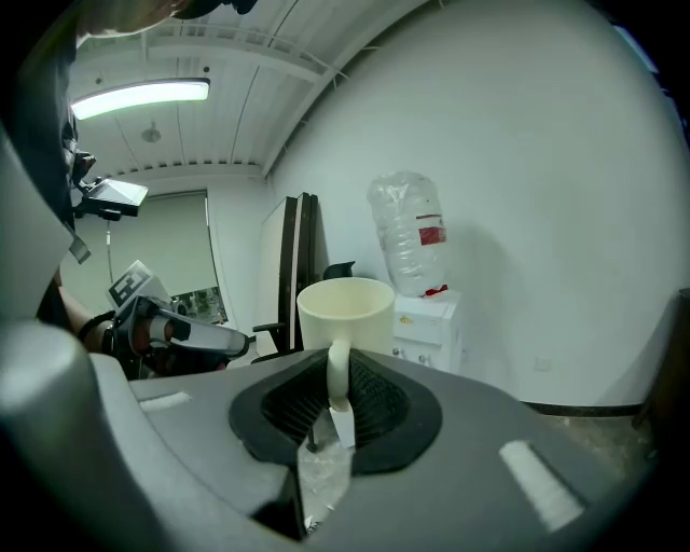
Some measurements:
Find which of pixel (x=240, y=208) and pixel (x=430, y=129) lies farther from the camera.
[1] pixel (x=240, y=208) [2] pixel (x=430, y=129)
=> 1
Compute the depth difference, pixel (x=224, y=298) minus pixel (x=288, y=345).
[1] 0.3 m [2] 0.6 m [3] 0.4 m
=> 2
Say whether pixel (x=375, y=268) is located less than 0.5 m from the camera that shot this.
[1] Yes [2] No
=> 2
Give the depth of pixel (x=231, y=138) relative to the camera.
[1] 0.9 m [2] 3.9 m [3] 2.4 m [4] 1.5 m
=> 4
